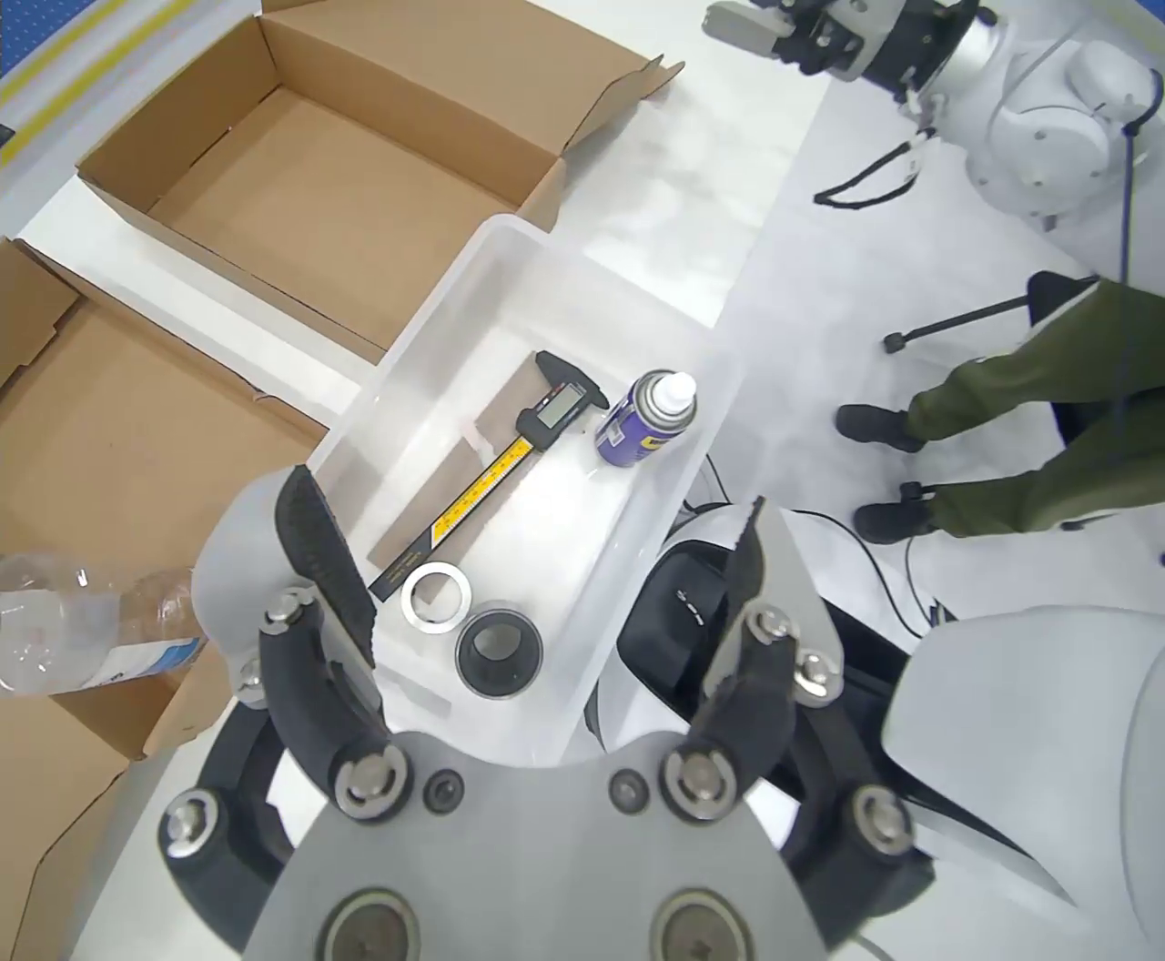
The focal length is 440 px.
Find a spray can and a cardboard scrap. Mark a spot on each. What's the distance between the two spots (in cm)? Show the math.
Spray can: pixel (643, 425), depth ≈ 27.1 cm
Cardboard scrap: pixel (498, 415), depth ≈ 35.6 cm
Gap in the image plane ≈ 10.2 cm
Depth gap = 35.6 - 27.1 = 8.5 cm
Straight-line distance = √(gap in the image plane² + depth gap²) = √(10.2² + 8.5²) = 13.3 cm
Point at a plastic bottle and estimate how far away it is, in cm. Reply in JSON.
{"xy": [84, 627], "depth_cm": 18.4}
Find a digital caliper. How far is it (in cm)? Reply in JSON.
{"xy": [508, 463], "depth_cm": 33.9}
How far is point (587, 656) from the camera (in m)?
0.245
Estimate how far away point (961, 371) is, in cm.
95.9
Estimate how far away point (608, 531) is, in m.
0.347
